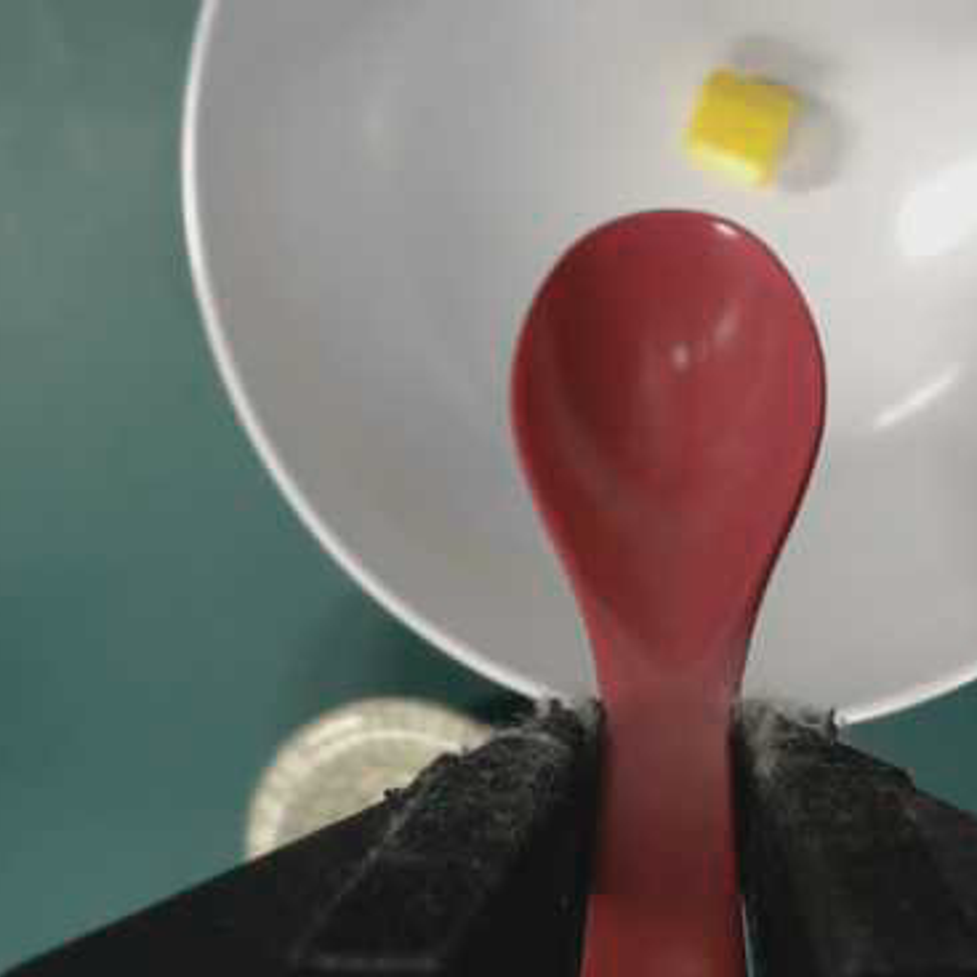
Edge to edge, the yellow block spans 0.6 inches.
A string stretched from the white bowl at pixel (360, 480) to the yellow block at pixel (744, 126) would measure 3.1 inches.
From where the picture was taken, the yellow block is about 10.3 inches away.
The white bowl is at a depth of 9.7 inches.
